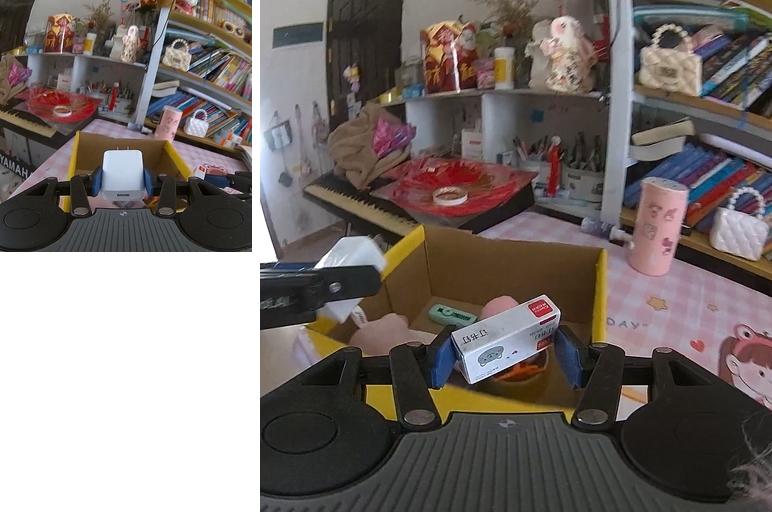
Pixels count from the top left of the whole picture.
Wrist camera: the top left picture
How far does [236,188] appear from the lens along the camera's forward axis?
14.2 centimetres

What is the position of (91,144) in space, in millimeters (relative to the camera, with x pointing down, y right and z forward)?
(44, -82, 338)

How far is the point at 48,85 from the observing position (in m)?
0.917

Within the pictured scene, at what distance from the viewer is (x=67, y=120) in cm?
51.1

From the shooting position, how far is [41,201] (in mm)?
59

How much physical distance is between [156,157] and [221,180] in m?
0.233

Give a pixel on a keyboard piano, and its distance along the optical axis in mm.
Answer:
(11, 114), 521 mm

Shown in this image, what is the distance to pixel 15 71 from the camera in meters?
0.689

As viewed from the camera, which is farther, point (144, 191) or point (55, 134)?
point (55, 134)

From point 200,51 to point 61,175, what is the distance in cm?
77.2

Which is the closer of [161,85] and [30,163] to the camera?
[161,85]

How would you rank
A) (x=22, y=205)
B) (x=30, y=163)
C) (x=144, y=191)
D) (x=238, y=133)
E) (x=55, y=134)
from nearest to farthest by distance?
(x=22, y=205) → (x=144, y=191) → (x=55, y=134) → (x=238, y=133) → (x=30, y=163)

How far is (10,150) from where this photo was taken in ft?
3.048

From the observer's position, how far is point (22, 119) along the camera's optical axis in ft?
1.683

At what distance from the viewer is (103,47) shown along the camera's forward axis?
0.715 meters

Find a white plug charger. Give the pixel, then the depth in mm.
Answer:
[122, 172], 131 mm

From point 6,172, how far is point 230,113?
166.2cm

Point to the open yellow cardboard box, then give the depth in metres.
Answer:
[73,155], 0.241 metres

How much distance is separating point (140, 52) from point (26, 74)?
0.736m

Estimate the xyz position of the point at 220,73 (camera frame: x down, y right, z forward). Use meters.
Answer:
(-0.281, 0.490, 0.604)
